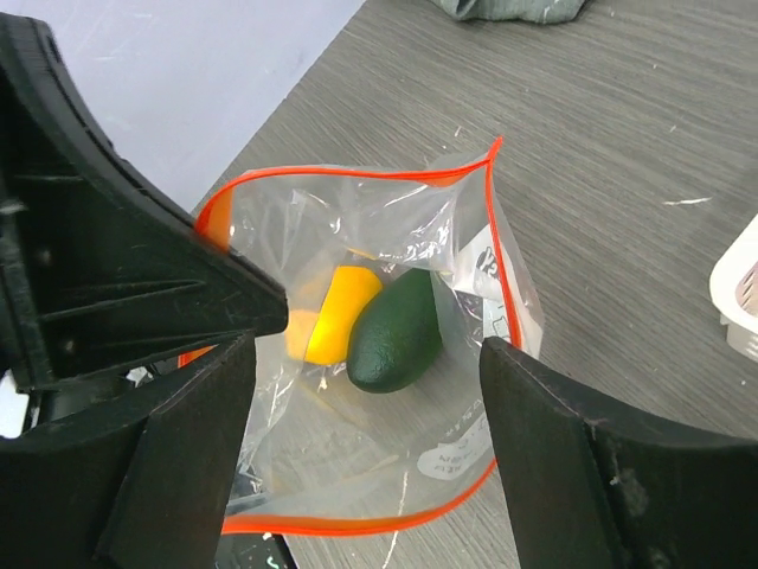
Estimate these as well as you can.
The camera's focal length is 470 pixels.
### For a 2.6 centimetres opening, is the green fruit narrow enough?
no

